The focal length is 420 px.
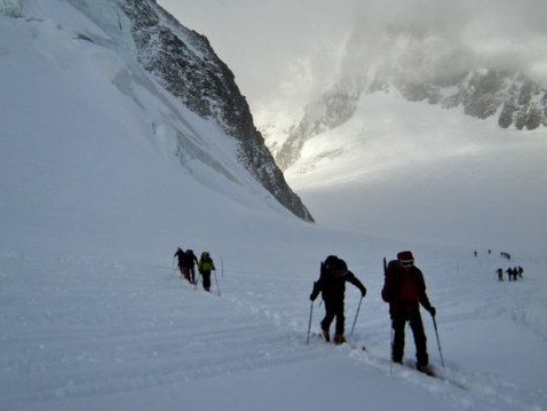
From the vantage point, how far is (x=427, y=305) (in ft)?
22.9

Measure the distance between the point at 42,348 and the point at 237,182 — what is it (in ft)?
122

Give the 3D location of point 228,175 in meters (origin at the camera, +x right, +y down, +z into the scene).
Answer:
(-4.63, -2.99, 42.45)

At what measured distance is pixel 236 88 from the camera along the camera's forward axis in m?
73.1

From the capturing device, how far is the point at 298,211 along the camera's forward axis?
6823 cm

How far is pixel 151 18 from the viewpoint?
5645 cm

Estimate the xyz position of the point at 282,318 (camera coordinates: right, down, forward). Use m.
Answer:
(0.17, 2.67, 10.20)

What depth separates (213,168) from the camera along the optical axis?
40.3m

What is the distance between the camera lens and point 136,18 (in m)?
53.9

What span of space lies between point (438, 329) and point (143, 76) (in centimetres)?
4333

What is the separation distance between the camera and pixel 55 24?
36674mm

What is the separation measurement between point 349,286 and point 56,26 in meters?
34.9

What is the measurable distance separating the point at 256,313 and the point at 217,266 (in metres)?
10.0

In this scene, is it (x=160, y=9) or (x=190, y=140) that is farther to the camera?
(x=160, y=9)

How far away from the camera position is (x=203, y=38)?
234 ft

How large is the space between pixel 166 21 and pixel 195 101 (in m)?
18.1

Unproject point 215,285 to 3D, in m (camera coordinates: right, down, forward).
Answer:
(-2.19, 2.99, 15.87)

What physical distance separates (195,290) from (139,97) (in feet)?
98.8

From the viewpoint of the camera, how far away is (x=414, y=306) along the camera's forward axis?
685cm
